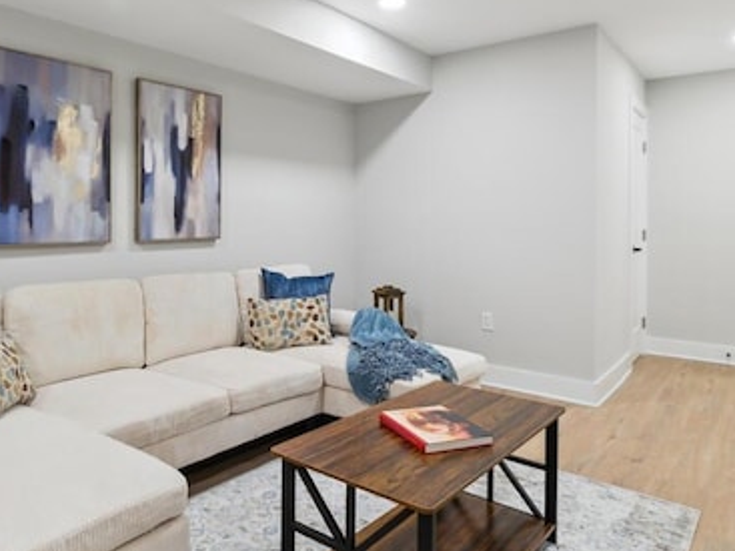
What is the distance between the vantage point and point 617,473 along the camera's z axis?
306cm

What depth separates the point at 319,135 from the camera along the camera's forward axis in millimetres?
4603

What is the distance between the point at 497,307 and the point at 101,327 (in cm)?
273

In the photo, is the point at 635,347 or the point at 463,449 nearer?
the point at 463,449

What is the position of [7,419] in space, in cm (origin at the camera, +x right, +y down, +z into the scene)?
(-129, 51, 205)

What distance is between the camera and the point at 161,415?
91.9 inches

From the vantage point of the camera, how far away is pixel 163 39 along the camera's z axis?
3.08 m

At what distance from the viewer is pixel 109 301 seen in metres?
2.82

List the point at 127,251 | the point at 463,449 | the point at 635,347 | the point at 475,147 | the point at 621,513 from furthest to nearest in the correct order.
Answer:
1. the point at 635,347
2. the point at 475,147
3. the point at 127,251
4. the point at 621,513
5. the point at 463,449

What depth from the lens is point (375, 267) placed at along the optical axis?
4.98 m

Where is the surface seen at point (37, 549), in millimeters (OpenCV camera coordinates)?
(-775, 637, 1374)

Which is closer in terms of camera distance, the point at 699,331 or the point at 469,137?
the point at 469,137

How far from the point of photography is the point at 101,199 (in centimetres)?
301

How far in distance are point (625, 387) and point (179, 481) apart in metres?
3.68

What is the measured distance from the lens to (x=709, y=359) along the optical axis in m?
5.46

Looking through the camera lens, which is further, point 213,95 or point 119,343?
point 213,95

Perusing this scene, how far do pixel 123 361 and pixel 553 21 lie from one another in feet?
10.6

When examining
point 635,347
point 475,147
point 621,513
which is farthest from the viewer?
point 635,347

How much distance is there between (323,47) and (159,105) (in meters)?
1.01

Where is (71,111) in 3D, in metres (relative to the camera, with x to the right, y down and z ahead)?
(-1.51, -0.84, 2.82)

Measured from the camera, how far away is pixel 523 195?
4.21 metres

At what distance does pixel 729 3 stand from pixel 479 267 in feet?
7.09

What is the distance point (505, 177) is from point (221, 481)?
278 cm
